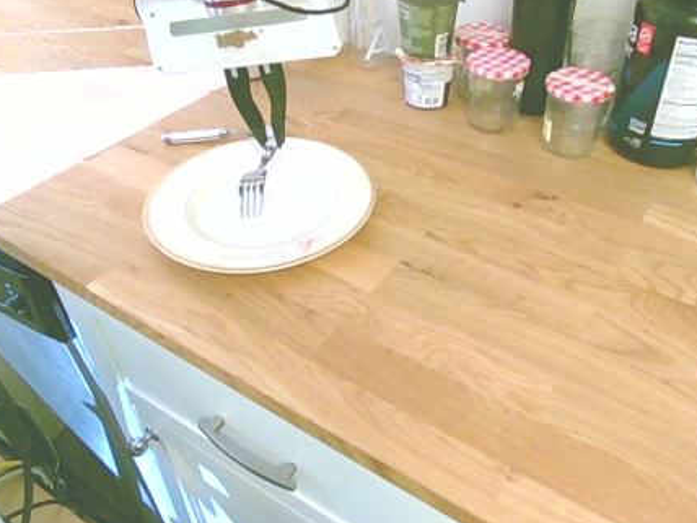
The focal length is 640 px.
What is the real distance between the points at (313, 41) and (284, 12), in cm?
3.9
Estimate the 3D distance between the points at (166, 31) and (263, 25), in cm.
9.9
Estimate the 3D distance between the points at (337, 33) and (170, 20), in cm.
16.9
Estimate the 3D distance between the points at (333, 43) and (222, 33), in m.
0.112
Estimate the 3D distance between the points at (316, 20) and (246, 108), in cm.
12.9
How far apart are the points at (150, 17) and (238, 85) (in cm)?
10.5
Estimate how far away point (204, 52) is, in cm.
65.4
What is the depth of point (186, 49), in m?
0.653
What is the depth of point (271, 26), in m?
0.636
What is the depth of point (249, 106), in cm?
69.1
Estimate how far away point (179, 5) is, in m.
0.629
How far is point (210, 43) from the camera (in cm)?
64.8
